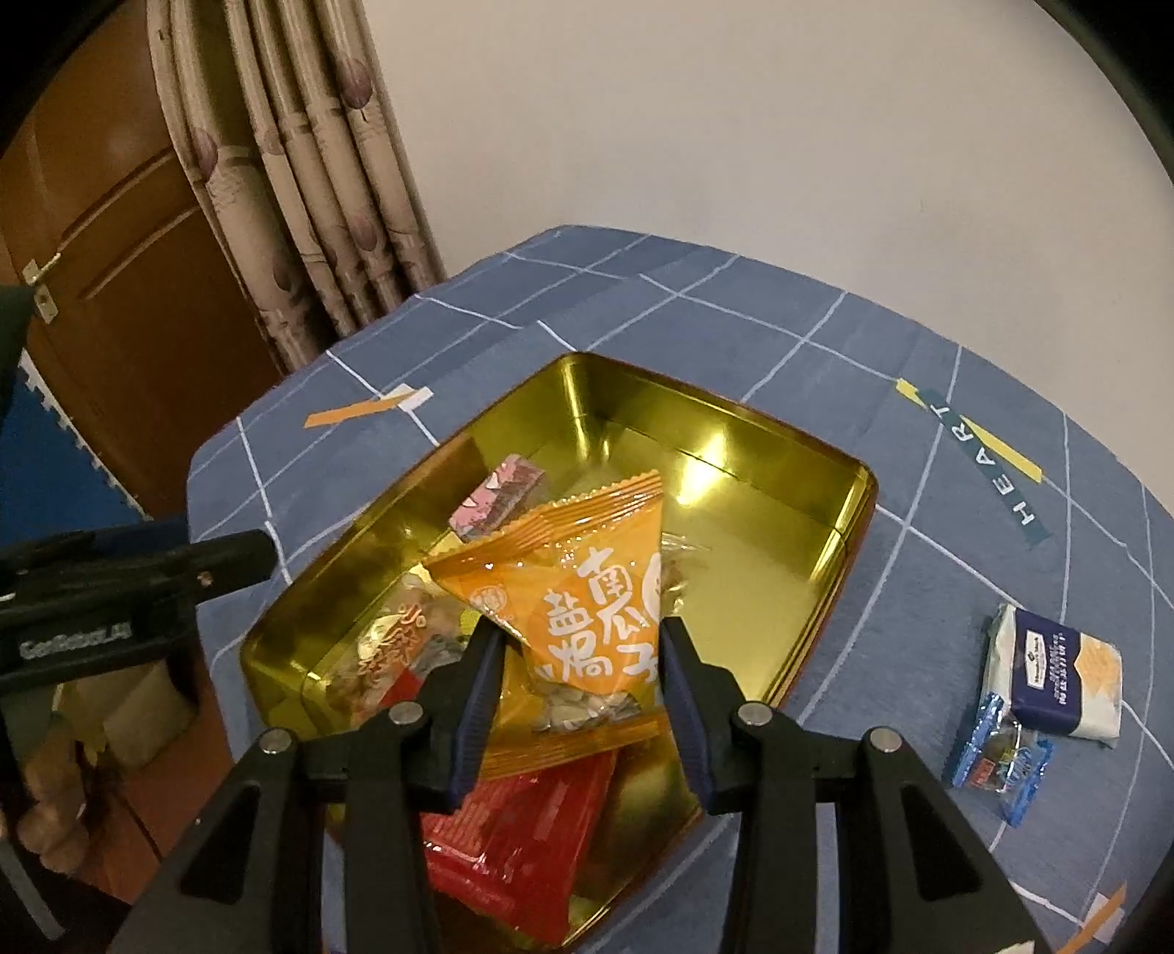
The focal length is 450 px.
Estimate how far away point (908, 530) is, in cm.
19.0
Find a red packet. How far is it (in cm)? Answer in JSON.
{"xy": [514, 830], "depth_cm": 10.5}
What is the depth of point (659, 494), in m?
0.126
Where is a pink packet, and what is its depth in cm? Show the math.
Position in the image: (500, 492)
Opposite edges: (460, 540), (534, 464)
Span in the image = √((534 − 460)² + (540 − 464)²) = 106 px
Actual span ≈ 4.8 cm
Distance from the camera = focal length × actual span / span in the image = 450 × 4.8 / 106 = 20.4 cm
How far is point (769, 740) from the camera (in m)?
0.068
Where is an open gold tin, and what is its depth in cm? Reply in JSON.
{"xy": [588, 364], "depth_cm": 23.8}
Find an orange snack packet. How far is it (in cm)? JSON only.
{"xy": [588, 588], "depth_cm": 11.3}
